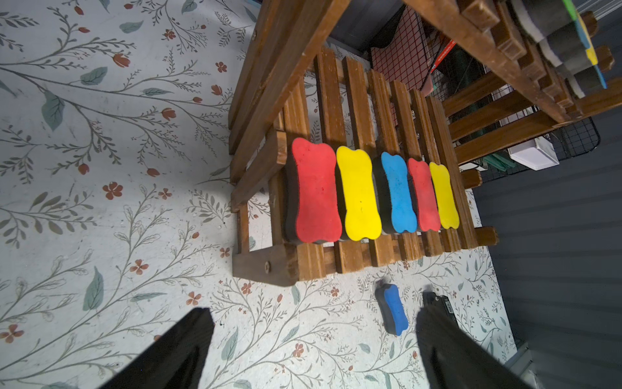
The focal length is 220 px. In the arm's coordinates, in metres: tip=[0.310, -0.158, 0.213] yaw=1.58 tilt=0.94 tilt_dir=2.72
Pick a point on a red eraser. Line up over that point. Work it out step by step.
Red eraser: at (428, 218)
Where the gripper would land: (227, 294)
Gap right in the image: about 0.146 m
Gap up in the image: about 0.066 m
Image right, in the arm's axes = (cos(yaw), sin(yaw)) = (cos(1.58), sin(1.58)) = (-0.009, 1.000)
Image up, in the arm's axes = (-sin(yaw), cos(yaw)) = (-1.000, -0.009)
Move = gap right * image right + gap up * image up = 0.146 * (-0.009, 1.000) + 0.066 * (-1.000, -0.009) = (-0.067, 0.145) m
Goal = tip + move = (0.310, -0.158) + (-0.067, 0.145) = (0.243, -0.013) m
Distance to move = sqrt((-0.067)^2 + 0.145^2) = 0.160 m
Lined up before moving (within 0.02 m)? 0.160 >= 0.02, so no
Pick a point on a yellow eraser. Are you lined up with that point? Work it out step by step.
Yellow eraser: at (363, 224)
Where the gripper would land: (227, 294)
Gap right in the image: about 0.063 m
Gap up in the image: about 0.051 m
Image right, in the arm's axes = (cos(yaw), sin(yaw)) = (cos(1.58), sin(1.58)) = (-0.009, 1.000)
Image up, in the arm's axes = (-sin(yaw), cos(yaw)) = (-1.000, -0.009)
Move = gap right * image right + gap up * image up = 0.063 * (-0.009, 1.000) + 0.051 * (-1.000, -0.009) = (-0.052, 0.063) m
Goal = tip + move = (0.310, -0.158) + (-0.052, 0.063) = (0.258, -0.095) m
Distance to move = sqrt((-0.052)^2 + 0.063^2) = 0.082 m
Lined up (within 0.02 m)? 0.082 >= 0.02, so no
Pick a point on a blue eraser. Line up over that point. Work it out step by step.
Blue eraser: at (387, 293)
Where the gripper would land: (227, 294)
Gap right in the image: about 0.244 m
Gap up in the image: about -0.005 m
Image right, in the arm's axes = (cos(yaw), sin(yaw)) = (cos(1.58), sin(1.58)) = (-0.009, 1.000)
Image up, in the arm's axes = (-sin(yaw), cos(yaw)) = (-1.000, -0.009)
Move = gap right * image right + gap up * image up = 0.244 * (-0.009, 1.000) + (-0.005) * (-1.000, -0.009) = (0.003, 0.244) m
Goal = tip + move = (0.310, -0.158) + (0.003, 0.244) = (0.313, 0.086) m
Distance to move = sqrt(0.003^2 + 0.244^2) = 0.244 m
Lined up before moving (within 0.02 m)? 0.244 >= 0.02, so no
